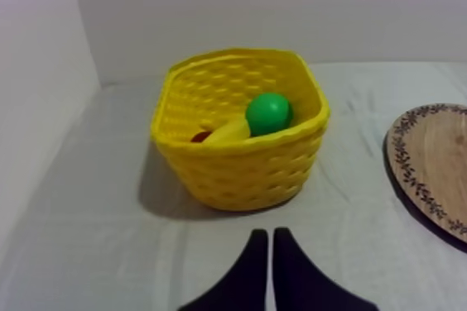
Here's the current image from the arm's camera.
<question>Which sits further from the lens, the basket at column 240, row 169 or the green fruit at column 268, row 112?</question>
<answer>green fruit</answer>
<question>Tell me the width of the basket at column 240, row 169 in the real world. (Unit: m) Just the number.</question>
<answer>0.174</answer>
